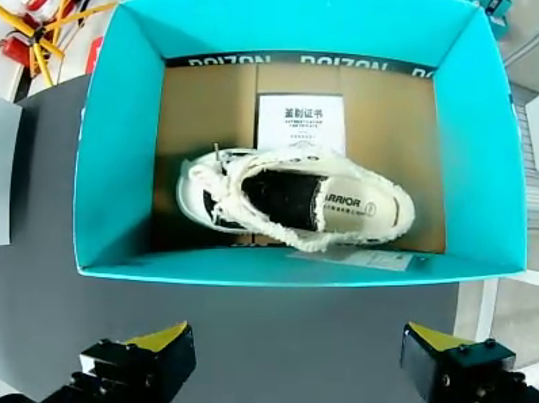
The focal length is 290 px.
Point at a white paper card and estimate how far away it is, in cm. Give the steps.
Pixel: (289, 118)
Opposite edges: (257, 124), (344, 124)
Span in the image = 344 - 257 = 87 px
Actual span ≈ 11.1 cm
Depth = focal length × actual span / span in the image = 290 × 11.1 / 87 = 37.0 cm
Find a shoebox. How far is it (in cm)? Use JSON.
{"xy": [180, 80], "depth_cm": 33.6}
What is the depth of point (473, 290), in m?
1.133
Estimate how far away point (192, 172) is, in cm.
26.5
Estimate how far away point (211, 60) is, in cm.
32.4
